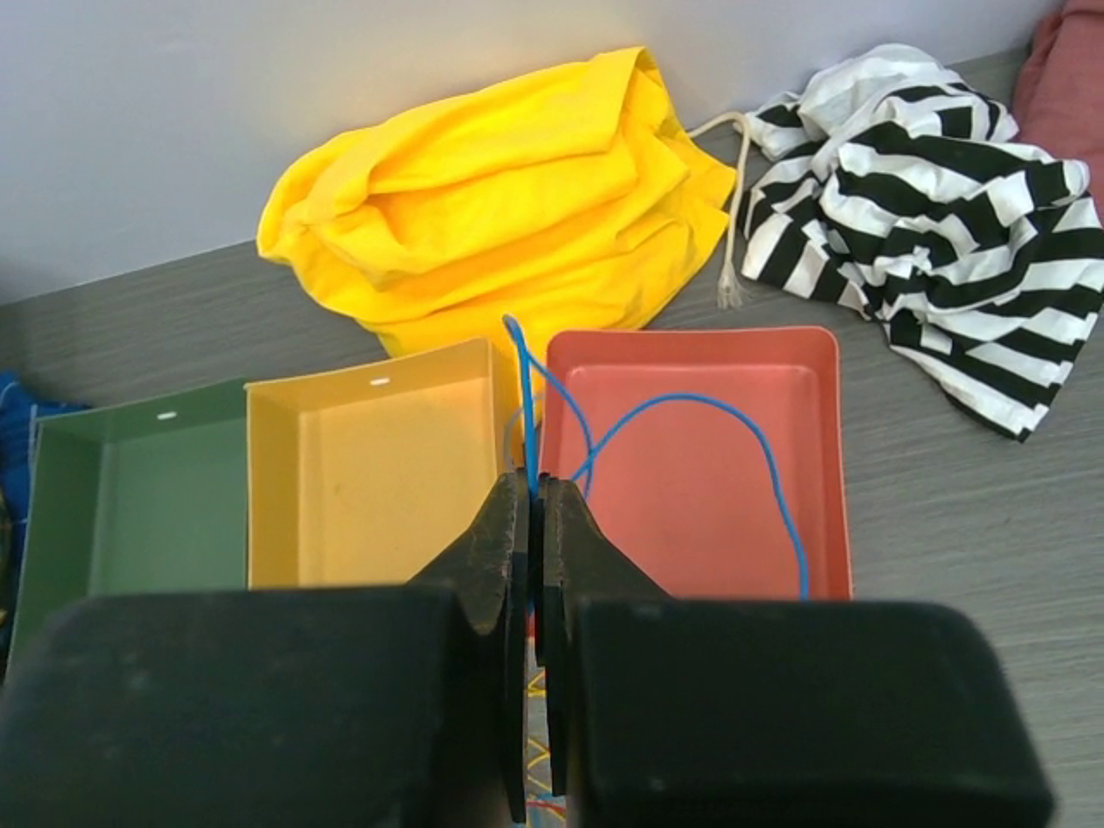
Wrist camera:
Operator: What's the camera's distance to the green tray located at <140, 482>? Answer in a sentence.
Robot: The camera is 21.5in from the green tray located at <140, 482>.
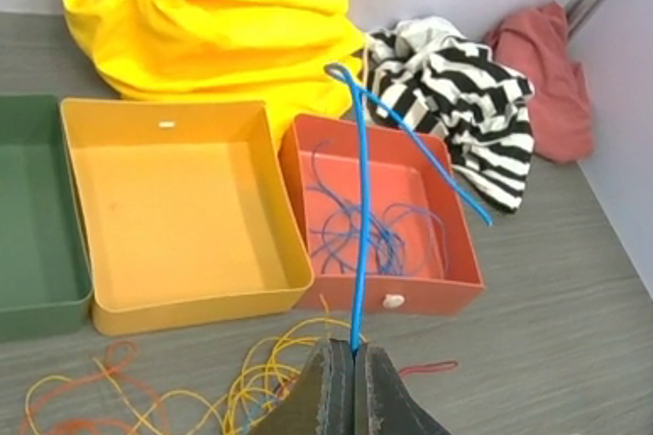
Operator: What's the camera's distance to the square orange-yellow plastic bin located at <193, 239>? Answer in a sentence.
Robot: The camera is 24.4in from the square orange-yellow plastic bin located at <193, 239>.
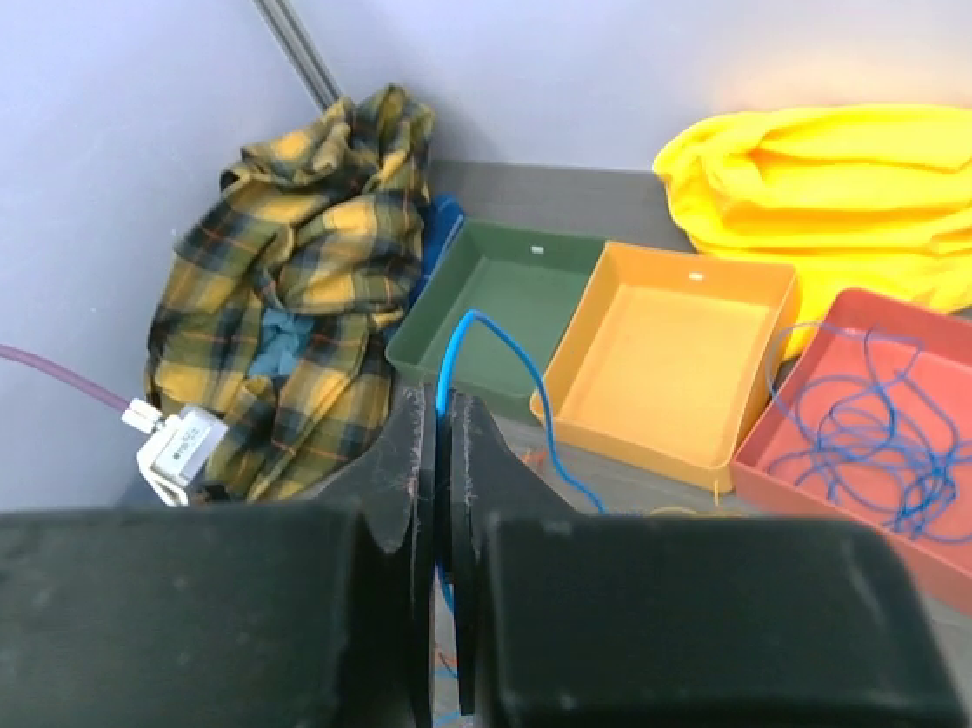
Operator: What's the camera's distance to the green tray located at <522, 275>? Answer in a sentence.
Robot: The camera is 31.4in from the green tray located at <522, 275>.
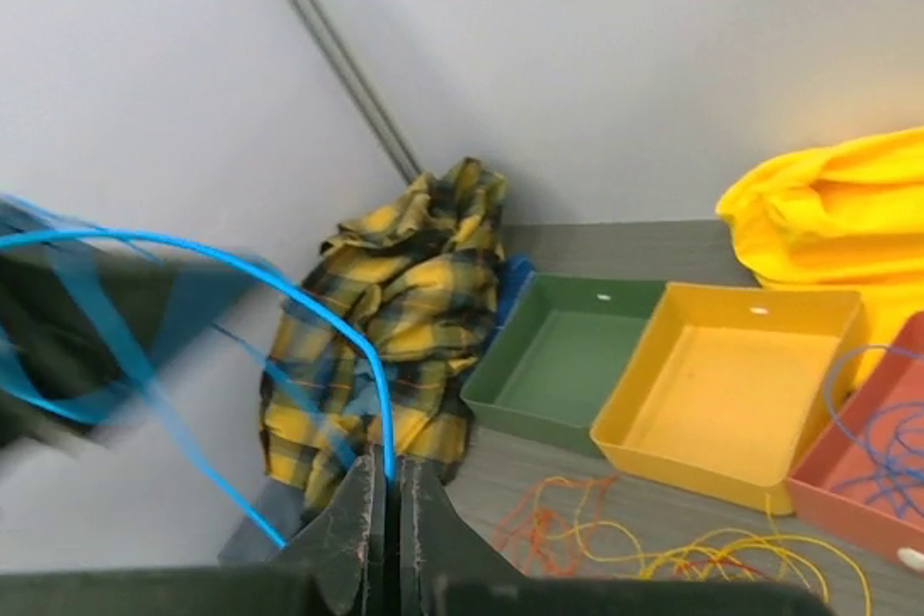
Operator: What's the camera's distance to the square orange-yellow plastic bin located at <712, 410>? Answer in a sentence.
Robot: The camera is 25.7in from the square orange-yellow plastic bin located at <712, 410>.
